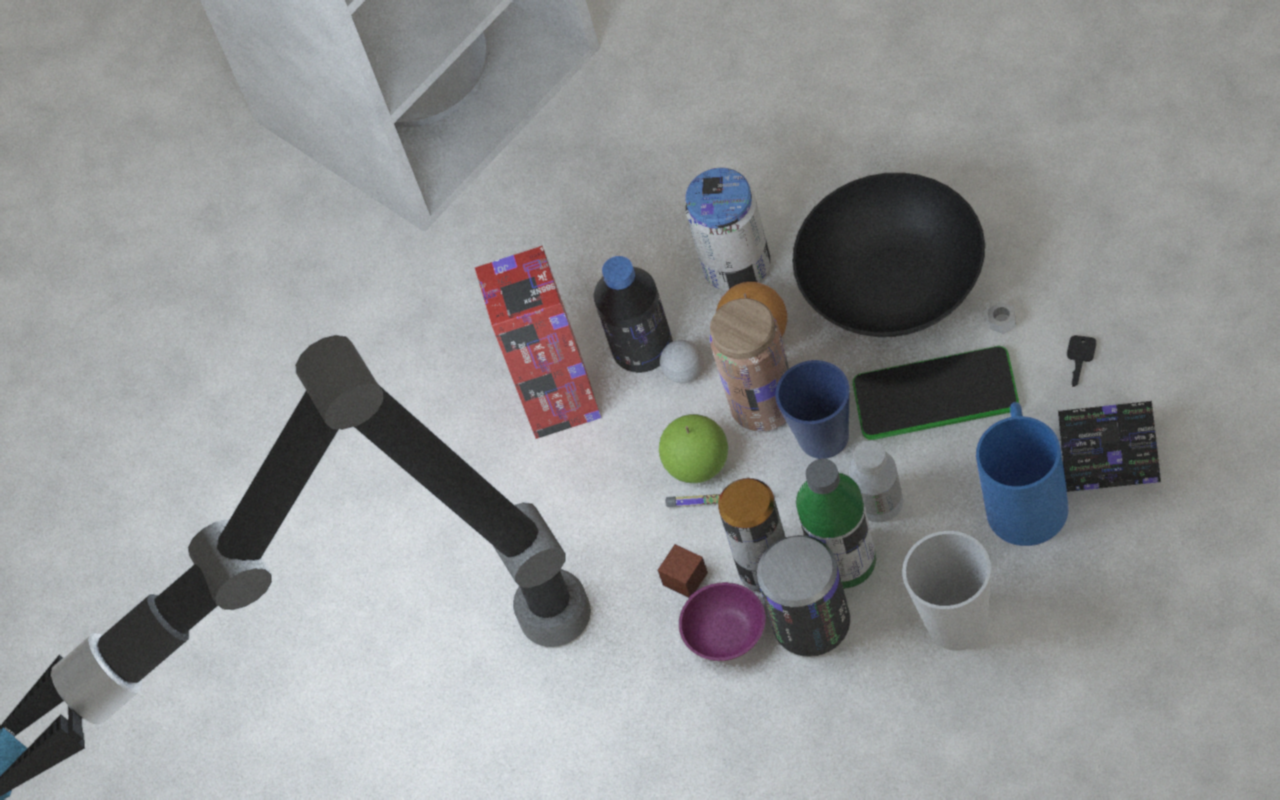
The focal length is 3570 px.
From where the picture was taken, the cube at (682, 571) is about 3.37 m away.
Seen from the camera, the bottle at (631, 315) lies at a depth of 3.45 m.
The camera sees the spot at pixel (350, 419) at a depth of 2.95 m.
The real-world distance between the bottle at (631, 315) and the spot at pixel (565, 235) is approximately 0.22 m.
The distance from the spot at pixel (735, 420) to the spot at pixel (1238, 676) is 0.56 m.
